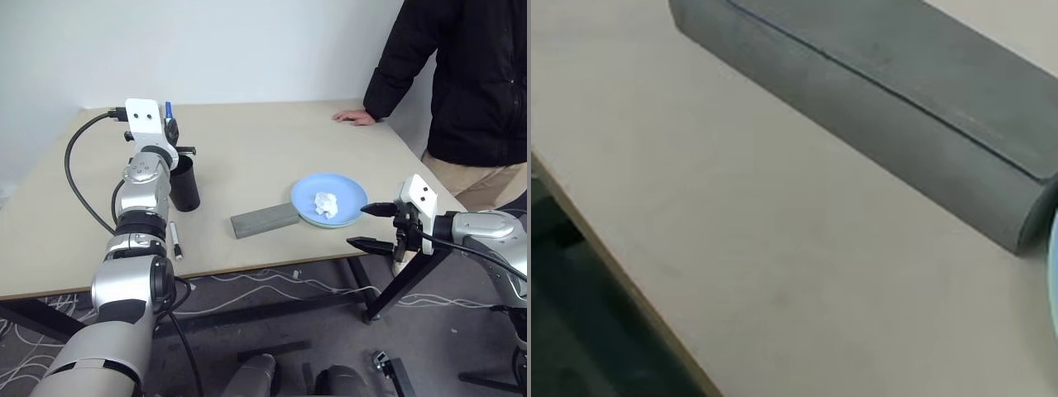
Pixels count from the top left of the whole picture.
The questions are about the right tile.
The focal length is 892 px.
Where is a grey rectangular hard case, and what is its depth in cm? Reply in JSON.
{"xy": [885, 71], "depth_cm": 27.3}
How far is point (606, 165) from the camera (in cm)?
27.7
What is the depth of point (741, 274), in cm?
25.9
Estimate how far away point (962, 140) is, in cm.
26.0
